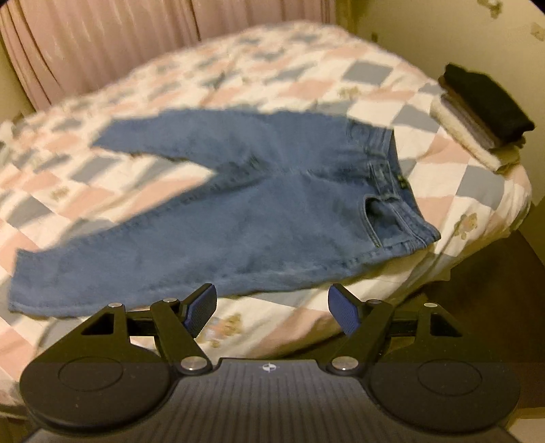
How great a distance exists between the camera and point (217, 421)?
0.127 feet

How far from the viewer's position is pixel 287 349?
360 millimetres

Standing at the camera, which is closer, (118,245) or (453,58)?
(118,245)

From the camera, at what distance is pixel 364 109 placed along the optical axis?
597 millimetres

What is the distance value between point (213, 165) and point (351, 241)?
333 millimetres

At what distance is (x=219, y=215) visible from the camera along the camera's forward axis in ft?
1.399

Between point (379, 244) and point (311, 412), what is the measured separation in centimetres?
34.5

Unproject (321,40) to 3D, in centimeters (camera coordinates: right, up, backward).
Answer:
(23.5, 88.2, -91.8)

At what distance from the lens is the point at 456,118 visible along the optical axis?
492 millimetres

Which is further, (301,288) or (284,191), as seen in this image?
(284,191)

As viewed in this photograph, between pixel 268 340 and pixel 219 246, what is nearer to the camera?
pixel 268 340

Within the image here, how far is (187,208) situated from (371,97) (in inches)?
23.48

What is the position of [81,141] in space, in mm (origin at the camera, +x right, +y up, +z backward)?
(-704, 336, -713)

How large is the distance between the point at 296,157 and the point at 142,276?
363mm

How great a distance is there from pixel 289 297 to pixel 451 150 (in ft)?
1.797

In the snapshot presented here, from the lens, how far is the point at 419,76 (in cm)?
68.7

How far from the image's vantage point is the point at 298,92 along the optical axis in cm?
67.3

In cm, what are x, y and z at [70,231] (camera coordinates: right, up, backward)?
(-48.7, 0.0, -47.8)

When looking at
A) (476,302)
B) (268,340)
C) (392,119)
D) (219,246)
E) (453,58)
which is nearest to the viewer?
(268,340)

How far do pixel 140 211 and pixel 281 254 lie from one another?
0.320 metres

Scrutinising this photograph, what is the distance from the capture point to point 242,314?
1.133 ft

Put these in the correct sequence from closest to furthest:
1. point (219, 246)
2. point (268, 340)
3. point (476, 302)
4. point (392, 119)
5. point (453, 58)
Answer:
1. point (268, 340)
2. point (219, 246)
3. point (392, 119)
4. point (476, 302)
5. point (453, 58)

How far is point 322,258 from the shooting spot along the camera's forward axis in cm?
36.3
